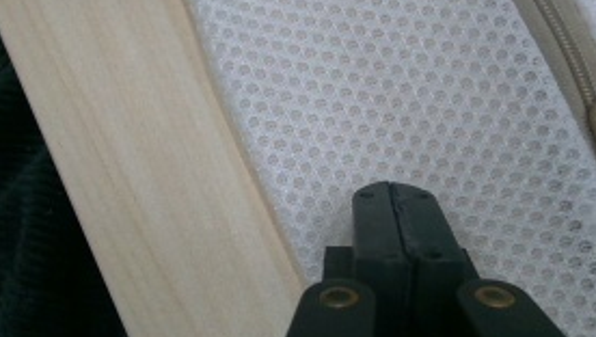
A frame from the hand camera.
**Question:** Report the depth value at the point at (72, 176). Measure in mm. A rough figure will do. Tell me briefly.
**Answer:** 126 mm, roughly.

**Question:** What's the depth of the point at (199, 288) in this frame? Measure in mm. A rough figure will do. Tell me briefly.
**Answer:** Roughly 115 mm.

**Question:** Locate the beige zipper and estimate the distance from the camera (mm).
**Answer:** (560, 42), 106 mm

